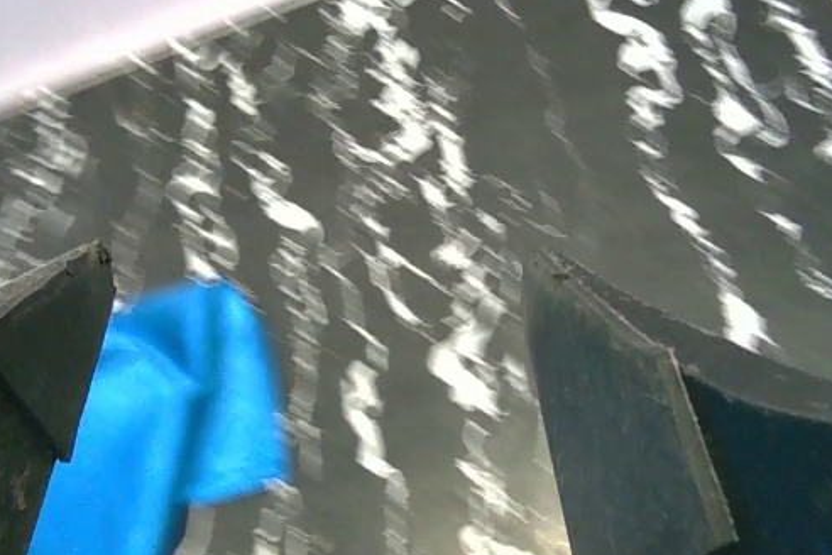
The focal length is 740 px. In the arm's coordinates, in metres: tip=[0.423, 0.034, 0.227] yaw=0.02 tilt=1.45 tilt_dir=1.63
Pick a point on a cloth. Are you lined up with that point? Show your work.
Cloth: pixel (181, 447)
Going straight down, the gripper lands at: (489, 468)
Error right in the picture ≈ -0.152 m
Error up in the picture ≈ 0.021 m
Picture right, in the arm's axes = (cos(yaw), sin(yaw)) = (cos(0.02), sin(0.02)) = (1.000, 0.020)
Picture up, in the arm's axes = (-sin(yaw), cos(yaw)) = (-0.020, 1.000)
Move = error right × picture right + error up × picture up = -0.152 × (1.000, 0.020) + 0.021 × (-0.020, 1.000) = (-0.152, 0.018) m
Target = tip + move = (0.423, 0.034) + (-0.152, 0.018) = (0.271, 0.052) m
Distance to move = √((-0.152)² + 0.018²) = 0.153 m
Lined up (within 0.02 m)? 0.153 ≥ 0.02, so no
